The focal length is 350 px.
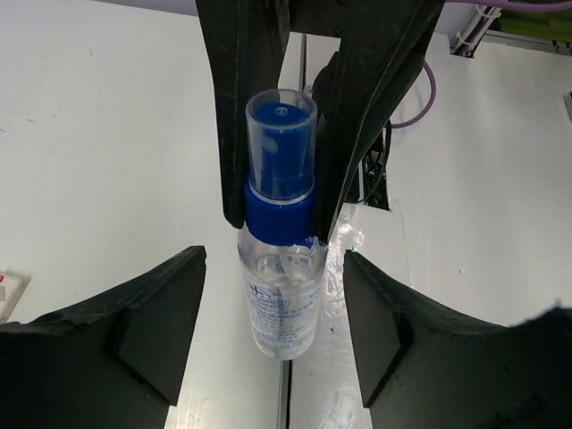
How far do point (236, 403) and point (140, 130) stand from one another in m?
0.378

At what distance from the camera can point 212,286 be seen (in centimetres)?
41.6

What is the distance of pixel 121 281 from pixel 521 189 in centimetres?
59.0

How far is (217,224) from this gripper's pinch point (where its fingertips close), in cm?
31.2

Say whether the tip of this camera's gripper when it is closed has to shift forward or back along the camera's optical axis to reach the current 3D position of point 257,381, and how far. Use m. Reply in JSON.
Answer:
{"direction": "forward", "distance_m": 0.230}

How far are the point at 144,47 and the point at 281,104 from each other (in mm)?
581

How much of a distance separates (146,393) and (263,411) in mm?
319

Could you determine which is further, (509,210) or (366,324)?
(509,210)

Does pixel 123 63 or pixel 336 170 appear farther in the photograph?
pixel 123 63

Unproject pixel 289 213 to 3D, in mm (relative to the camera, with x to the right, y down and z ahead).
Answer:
(1, -1, 98)

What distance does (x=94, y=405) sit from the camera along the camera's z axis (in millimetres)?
70

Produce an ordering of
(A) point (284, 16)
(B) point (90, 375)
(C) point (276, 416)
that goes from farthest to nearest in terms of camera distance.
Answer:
(C) point (276, 416)
(A) point (284, 16)
(B) point (90, 375)

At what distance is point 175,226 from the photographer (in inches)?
17.38

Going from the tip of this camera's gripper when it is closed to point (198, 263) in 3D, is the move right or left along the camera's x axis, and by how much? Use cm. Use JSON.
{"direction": "left", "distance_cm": 2.9}

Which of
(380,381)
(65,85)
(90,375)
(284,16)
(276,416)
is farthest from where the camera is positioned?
(65,85)

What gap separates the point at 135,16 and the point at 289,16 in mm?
593

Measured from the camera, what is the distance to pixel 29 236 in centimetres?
41.1

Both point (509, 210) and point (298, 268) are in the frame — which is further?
point (509, 210)

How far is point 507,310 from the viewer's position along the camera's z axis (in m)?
0.458

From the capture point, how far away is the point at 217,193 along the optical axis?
1.540 ft

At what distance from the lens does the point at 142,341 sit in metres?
0.089

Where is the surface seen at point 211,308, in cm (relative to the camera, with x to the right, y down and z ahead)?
(-8.6, 10.5, 40.5)

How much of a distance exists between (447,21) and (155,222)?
62.5cm

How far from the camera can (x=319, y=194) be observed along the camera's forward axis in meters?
0.100

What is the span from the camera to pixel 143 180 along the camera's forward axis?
1.518 ft

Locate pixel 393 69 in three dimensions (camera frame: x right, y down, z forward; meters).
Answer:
(0.027, -0.037, 0.087)

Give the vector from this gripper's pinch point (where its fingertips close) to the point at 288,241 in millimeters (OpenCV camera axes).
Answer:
(7, -9, -44)
